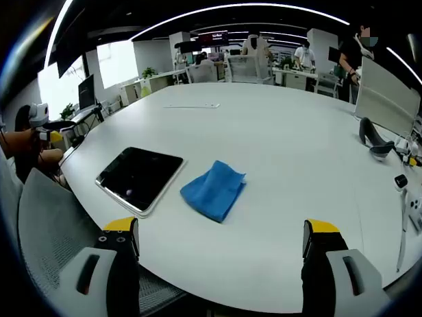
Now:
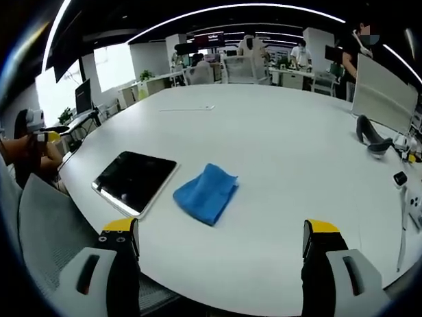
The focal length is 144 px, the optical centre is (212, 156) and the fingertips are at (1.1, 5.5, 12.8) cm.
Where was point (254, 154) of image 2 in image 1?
[260, 152]
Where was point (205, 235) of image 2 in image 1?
[211, 232]
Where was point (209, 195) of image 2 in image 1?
[218, 191]
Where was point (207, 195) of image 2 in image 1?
[215, 191]
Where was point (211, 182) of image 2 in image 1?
[219, 179]
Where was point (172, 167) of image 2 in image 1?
[178, 163]
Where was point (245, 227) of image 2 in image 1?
[252, 224]
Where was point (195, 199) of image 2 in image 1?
[204, 195]
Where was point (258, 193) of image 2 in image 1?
[265, 190]
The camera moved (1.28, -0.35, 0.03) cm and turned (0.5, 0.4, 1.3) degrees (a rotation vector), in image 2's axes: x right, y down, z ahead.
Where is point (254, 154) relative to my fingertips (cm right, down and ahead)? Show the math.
In image 1: (260, 152)
Lens distortion: small
With the camera's turn undone = (260, 152) rotated by (-0.5, -0.4, -1.3) degrees = (259, 152)
Parallax in x = 259 - 254 = 5 px, too small to triangulate
Depth ~ 32.8 cm
Right of the camera ~ 9.8 cm
Down from the camera ~ -0.5 cm
From the fingertips = (right, down, depth) - fingertips = (9.8, -0.5, 32.8) - (1.1, 5.5, 12.8) = (8.7, -6.0, 20.0) cm
Between the fingers? no
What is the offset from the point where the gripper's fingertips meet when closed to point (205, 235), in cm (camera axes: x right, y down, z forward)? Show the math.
In image 1: (211, 232)
Lens distortion: too large to triangulate
Depth ~ 19.1 cm
Right of the camera ~ -1.1 cm
Down from the camera ~ 11.7 cm
From the fingertips = (right, down, depth) - fingertips = (-1.1, 11.7, 19.1) - (1.1, 5.5, 12.8) = (-2.2, 6.2, 6.3) cm
Between the fingers? no
